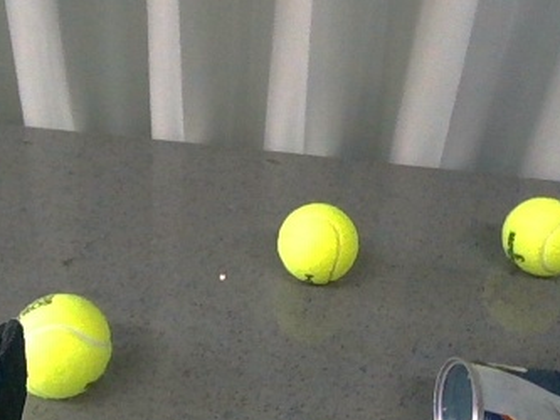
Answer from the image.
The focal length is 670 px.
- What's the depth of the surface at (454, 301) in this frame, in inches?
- 22.4 inches
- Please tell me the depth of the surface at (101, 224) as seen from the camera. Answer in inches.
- 24.4 inches
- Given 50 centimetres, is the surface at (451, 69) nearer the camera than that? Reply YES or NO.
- NO
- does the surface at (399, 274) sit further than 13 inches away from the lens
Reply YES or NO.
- YES
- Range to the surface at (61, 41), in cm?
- 72.5 centimetres
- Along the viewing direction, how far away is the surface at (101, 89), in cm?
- 77.5 centimetres
